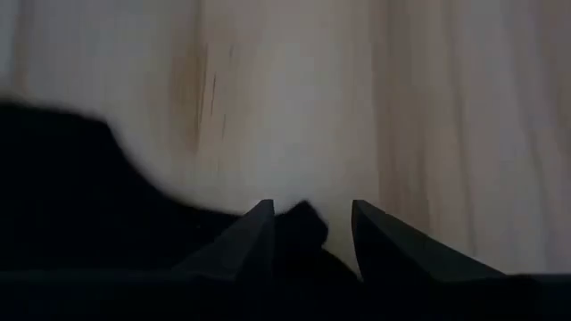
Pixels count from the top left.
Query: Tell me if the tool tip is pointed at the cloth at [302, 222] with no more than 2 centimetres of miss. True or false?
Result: false
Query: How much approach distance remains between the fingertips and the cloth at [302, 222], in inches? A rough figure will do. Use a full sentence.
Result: The remaining forward travel before the fingers are even with the cloth at [302, 222] is 2 inches.
